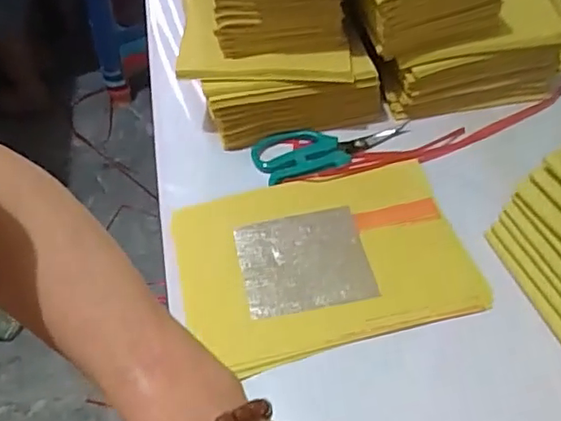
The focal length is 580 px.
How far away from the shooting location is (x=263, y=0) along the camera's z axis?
50.2cm

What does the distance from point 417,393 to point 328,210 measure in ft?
0.563

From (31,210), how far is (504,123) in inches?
18.02

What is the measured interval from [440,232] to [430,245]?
0.015m

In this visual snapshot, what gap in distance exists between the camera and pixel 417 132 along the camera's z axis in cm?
58.1

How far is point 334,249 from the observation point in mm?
487

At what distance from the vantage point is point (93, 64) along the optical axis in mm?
1994

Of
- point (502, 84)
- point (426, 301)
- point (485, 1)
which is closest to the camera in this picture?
point (426, 301)

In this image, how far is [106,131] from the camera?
1.935 metres

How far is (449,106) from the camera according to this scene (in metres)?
0.586

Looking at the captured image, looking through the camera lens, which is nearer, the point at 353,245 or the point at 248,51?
the point at 353,245

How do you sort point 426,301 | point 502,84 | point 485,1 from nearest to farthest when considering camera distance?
point 426,301 < point 485,1 < point 502,84

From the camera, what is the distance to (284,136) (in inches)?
22.44

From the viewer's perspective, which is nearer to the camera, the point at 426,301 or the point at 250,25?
the point at 426,301

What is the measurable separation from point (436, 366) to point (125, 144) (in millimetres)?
1695

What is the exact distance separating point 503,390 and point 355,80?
29.5 cm

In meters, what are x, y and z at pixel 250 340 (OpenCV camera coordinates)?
(-0.022, 0.097, 0.435)

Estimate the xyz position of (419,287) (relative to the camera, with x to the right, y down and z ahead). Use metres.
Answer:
(0.110, 0.061, 0.463)

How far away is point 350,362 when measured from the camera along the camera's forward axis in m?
0.425

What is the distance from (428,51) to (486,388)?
0.311 meters

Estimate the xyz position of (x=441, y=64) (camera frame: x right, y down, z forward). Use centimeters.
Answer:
(15.3, -13.9, 55.3)

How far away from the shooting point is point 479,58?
55.5cm

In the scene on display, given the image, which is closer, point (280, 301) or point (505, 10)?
point (280, 301)
